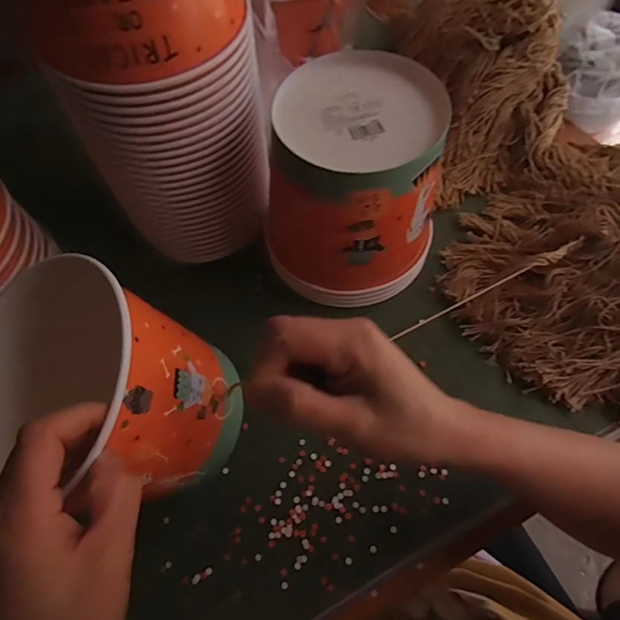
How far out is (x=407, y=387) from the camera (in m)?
0.213

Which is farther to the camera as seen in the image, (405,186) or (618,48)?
(618,48)

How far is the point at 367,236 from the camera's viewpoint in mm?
353

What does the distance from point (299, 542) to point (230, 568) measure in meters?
0.058

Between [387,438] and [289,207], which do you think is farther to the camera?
[289,207]

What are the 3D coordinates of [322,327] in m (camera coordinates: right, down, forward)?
(0.006, 0.009, 0.205)

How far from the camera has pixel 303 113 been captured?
33.5cm

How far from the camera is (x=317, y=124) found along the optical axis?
33.5 centimetres

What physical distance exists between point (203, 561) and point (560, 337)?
0.358m

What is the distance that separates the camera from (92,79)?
11.34 inches

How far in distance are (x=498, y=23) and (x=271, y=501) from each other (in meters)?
0.519

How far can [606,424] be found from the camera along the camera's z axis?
0.374 m

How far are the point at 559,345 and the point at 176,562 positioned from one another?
14.64 inches

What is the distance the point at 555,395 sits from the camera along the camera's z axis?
0.380 m

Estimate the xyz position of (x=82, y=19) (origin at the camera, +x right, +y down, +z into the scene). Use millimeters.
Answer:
(-137, -173, 262)

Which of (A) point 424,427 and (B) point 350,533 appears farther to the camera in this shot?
(B) point 350,533

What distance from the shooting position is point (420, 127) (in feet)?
1.091

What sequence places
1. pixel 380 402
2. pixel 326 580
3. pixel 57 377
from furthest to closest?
pixel 326 580, pixel 57 377, pixel 380 402

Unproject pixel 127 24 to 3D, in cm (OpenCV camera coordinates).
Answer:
(-11.1, -17.1, 26.4)

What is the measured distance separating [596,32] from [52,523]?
135.8 centimetres

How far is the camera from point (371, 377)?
0.206 m

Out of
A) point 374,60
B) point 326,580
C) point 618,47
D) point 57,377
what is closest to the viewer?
point 57,377
